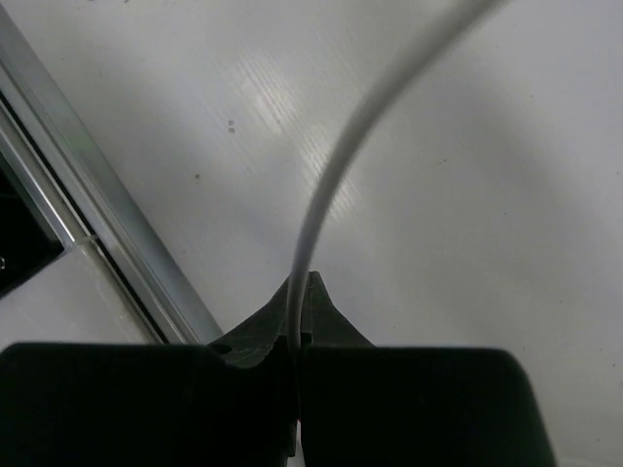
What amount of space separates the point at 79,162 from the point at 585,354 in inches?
14.27

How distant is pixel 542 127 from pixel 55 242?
333 millimetres

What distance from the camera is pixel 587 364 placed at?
0.24 m

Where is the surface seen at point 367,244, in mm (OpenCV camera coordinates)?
(31, 9, 251)

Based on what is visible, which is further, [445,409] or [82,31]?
[82,31]

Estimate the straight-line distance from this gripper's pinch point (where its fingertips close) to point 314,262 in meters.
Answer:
0.10

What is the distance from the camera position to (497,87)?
9.83 inches

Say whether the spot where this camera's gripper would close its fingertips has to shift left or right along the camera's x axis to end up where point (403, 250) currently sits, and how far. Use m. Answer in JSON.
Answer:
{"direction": "right", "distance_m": 0.060}

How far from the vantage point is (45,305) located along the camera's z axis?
25.4 cm

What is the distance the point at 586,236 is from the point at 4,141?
1.296ft

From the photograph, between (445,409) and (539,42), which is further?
(539,42)

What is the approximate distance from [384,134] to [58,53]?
231mm

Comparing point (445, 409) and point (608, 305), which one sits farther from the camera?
point (608, 305)

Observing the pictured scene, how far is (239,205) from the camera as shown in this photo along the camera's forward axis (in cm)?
25.5

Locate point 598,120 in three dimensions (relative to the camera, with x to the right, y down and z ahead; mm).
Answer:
(182, -72, 247)

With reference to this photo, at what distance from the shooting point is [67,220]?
0.26 meters

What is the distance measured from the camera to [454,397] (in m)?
0.03

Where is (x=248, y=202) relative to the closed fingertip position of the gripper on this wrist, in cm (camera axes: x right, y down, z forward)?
(-4.2, -3.8, 10.6)

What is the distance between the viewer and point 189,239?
25.6 centimetres

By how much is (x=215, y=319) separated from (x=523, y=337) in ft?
0.66

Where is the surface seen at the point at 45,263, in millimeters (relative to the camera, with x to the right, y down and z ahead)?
(-185, 22, 254)

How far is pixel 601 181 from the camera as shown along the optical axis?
0.25 metres

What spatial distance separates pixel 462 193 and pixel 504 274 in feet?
0.20

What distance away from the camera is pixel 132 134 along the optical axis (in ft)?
0.85

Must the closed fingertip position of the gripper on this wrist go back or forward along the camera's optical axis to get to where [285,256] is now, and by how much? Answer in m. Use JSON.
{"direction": "forward", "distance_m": 0.104}
